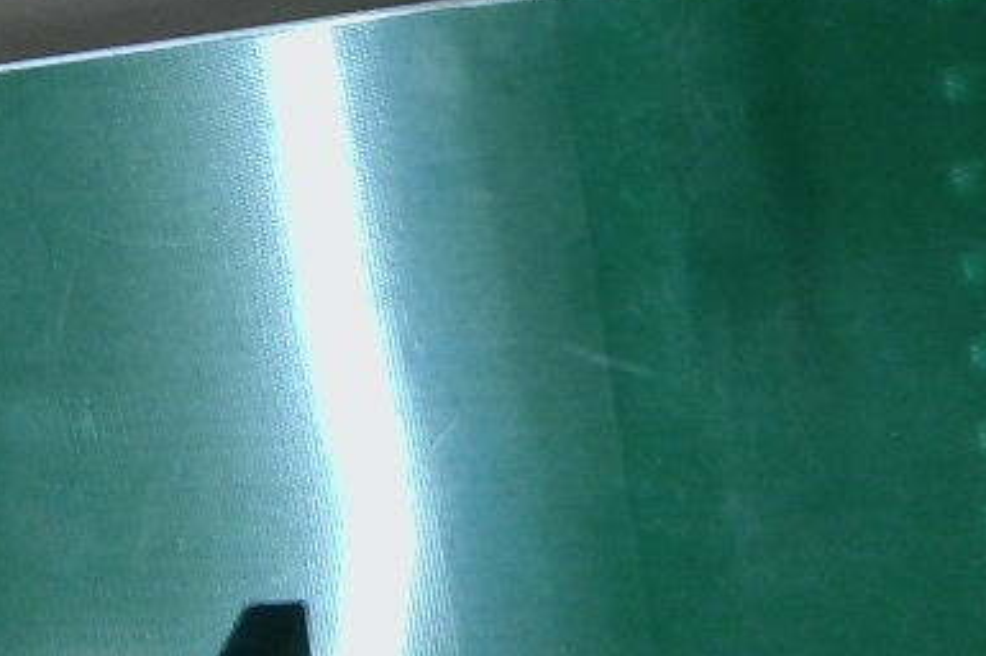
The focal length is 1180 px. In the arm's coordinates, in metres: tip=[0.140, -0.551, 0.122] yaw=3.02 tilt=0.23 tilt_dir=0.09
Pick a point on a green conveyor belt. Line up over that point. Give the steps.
Green conveyor belt: at (656, 354)
Going straight down, the gripper lands at: (702, 470)
Error right in the picture ≈ -0.008 m
Error up in the picture ≈ 0.022 m
Picture right, in the arm's axes = (cos(yaw), sin(yaw)) = (cos(3.02), sin(3.02)) = (-0.993, 0.121)
Picture up, in the arm's axes = (-sin(yaw), cos(yaw)) = (-0.121, -0.993)
Move = error right × picture right + error up × picture up = -0.008 × (-0.993, 0.121) + 0.022 × (-0.121, -0.993) = (0.005, -0.023) m
New position = tip + move = (0.140, -0.551) + (0.005, -0.023) = (0.145, -0.574) m
Distance to move = √(0.005² + (-0.023)²) = 0.024 m
Lined up before moving (within 0.02 m)? 0.024 ≥ 0.02, so no
